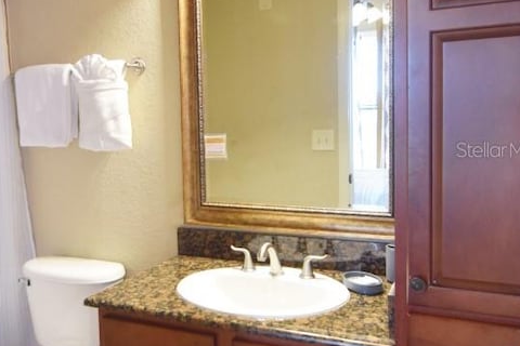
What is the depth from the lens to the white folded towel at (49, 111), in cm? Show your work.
Edge pixels: (45, 64), (45, 148)
Real size across the view: about 33.4 cm
Size in pixels = 148 - 64 = 84 px
Focal length: about 530 px
Depth = focal length * real size / size in pixels = 530 * 33.4 / 84 = 210.7 cm
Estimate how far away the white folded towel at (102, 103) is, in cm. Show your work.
Edge pixels: (97, 54), (105, 151)
Real size across the view: about 36.9 cm
Size in pixels = sqrt((105 - 97)^2 + (151 - 54)^2) = 97 px
Depth = focal length * real size / size in pixels = 530 * 36.9 / 97 = 201.6 cm
